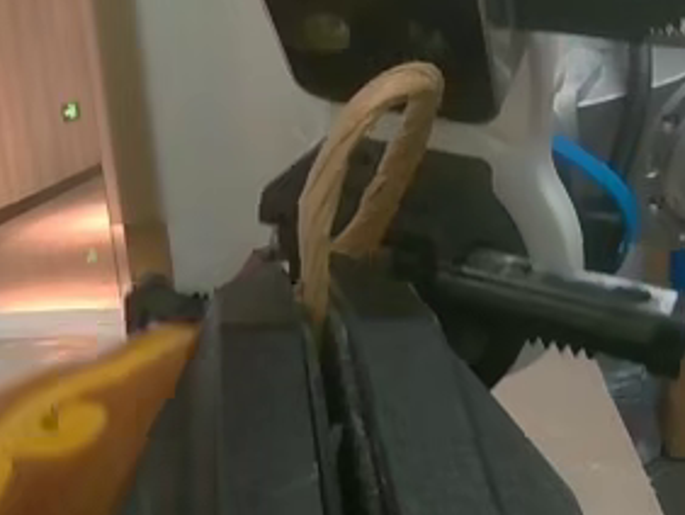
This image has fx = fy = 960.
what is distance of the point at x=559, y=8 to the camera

15.1 centimetres

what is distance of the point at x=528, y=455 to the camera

7.0 centimetres

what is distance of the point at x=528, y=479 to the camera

6.9 centimetres

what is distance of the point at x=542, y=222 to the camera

18.5 centimetres

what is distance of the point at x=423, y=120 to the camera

12.4 centimetres

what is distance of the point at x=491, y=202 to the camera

18.2 centimetres

